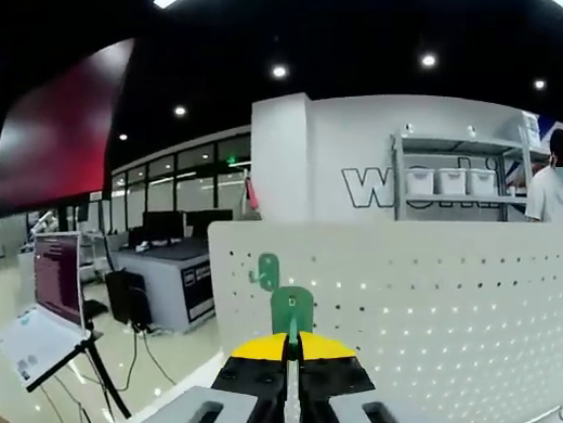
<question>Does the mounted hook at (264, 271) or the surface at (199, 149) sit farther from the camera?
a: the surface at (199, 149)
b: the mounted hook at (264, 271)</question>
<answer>a</answer>
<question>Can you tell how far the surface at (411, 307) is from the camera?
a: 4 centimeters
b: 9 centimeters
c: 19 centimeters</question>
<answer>c</answer>
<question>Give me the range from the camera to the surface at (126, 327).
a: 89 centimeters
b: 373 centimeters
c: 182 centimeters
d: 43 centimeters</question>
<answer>c</answer>
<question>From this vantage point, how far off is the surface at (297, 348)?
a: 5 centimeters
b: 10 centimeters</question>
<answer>b</answer>
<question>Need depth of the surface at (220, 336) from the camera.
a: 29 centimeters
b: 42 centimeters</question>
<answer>a</answer>
